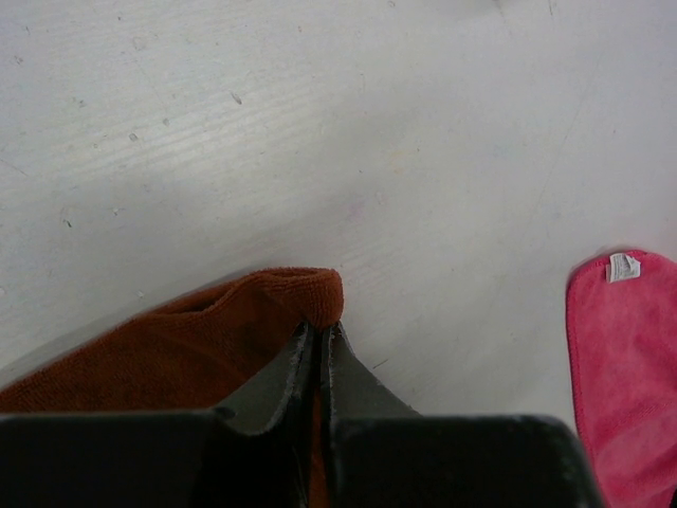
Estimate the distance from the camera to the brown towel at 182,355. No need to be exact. 0.17 meters.
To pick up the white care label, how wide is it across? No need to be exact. 0.02 meters.
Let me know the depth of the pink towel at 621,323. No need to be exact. 0.31 meters.
